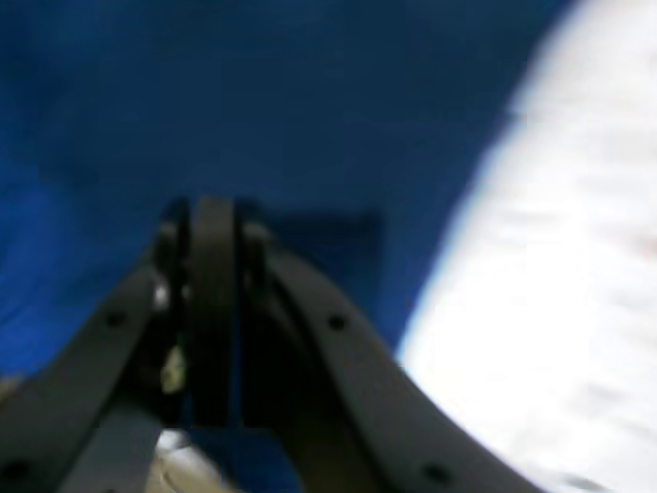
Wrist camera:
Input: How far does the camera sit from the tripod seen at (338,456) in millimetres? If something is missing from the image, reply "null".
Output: null
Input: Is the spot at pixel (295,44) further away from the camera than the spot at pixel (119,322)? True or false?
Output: true
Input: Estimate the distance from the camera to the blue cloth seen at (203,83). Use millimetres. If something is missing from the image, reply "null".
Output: Roughly 193 millimetres.
